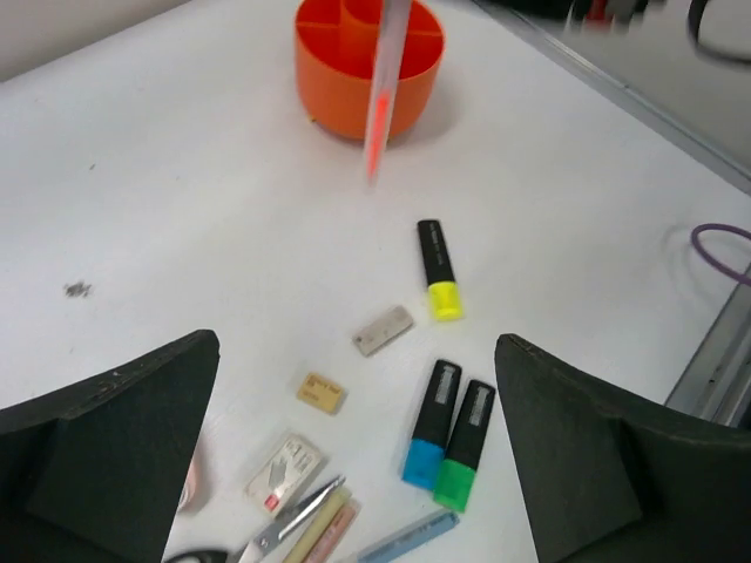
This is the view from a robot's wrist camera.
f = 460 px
gripper to the small round orange plastic cup seen at x=337, y=103: go left or go right?
Answer:
My answer: left.
Is the small round orange plastic cup seen at x=337, y=103 beyond where the jaws end up after a 0.18 meters advance along their pointing direction? Reply YES or NO.
Answer:
YES
